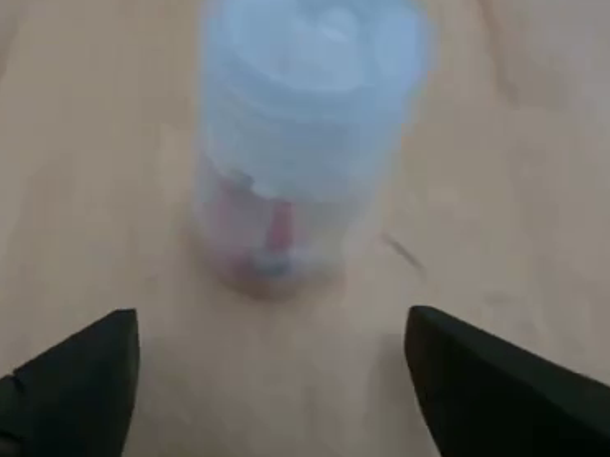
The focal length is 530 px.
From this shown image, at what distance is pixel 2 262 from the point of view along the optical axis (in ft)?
0.365

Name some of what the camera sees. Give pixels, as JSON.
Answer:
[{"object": "white bottle", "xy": [303, 110]}]

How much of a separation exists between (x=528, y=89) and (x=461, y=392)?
0.105 metres

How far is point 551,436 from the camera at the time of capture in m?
0.071

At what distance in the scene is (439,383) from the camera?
3.80 inches

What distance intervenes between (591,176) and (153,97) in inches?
4.59

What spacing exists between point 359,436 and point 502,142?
0.088 meters

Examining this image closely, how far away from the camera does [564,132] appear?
15.6 centimetres

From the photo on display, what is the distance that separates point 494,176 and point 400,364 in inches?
2.28

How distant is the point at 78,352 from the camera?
0.254 feet

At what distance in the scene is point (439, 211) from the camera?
13.7cm

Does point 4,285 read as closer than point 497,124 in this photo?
Yes

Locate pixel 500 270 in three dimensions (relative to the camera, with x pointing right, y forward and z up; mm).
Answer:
(45, 132, -10)

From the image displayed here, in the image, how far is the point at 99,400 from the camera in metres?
0.076

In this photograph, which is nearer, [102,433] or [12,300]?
[102,433]

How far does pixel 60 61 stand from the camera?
142mm

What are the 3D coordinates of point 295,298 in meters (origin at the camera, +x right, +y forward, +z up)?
(-0.003, 0.119, -0.016)

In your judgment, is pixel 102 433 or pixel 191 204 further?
pixel 191 204
